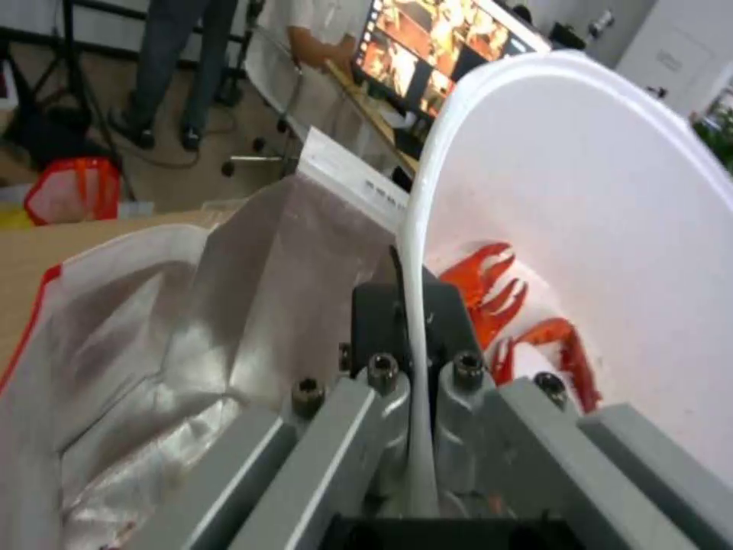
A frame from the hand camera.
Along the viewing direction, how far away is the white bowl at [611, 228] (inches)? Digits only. 8.3
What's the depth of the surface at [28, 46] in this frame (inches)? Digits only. 75.6
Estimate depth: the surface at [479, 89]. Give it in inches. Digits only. 6.8
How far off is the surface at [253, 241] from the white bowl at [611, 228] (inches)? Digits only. 10.6
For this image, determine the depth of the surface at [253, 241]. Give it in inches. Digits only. 13.0
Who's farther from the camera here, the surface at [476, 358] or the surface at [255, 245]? surface at [255, 245]
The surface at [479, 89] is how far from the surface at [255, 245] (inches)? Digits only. 9.0
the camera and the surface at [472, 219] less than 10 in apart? Yes.
